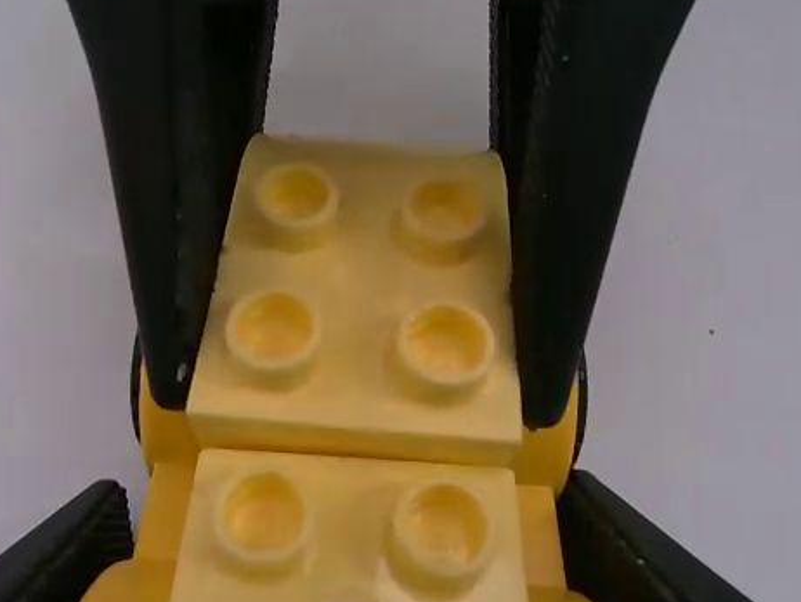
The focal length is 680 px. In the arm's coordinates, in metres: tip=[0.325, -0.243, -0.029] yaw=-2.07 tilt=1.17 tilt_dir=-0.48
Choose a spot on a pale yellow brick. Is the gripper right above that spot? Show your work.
Pale yellow brick: pixel (349, 590)
Going straight down, the gripper lands at: (339, 514)
Error right in the image ≈ 0.002 m
Error up in the image ≈ -0.019 m
Image right, in the arm's axes = (cos(yaw), sin(yaw)) = (cos(-2.07), sin(-2.07)) = (-0.479, -0.878)
Image up, in the arm's axes = (-sin(yaw), cos(yaw)) = (0.878, -0.479)
Move = error right * image right + error up * image up = 0.002 * (-0.479, -0.878) + (-0.019) * (0.878, -0.479) = (-0.018, 0.007) m
New position = tip + move = (0.325, -0.243) + (-0.018, 0.007) = (0.307, -0.236) m
Length of the move = sqrt((-0.018)^2 + 0.007^2) = 0.019 m
Lined up (within 0.02 m)? 0.019 < 0.02, so yes
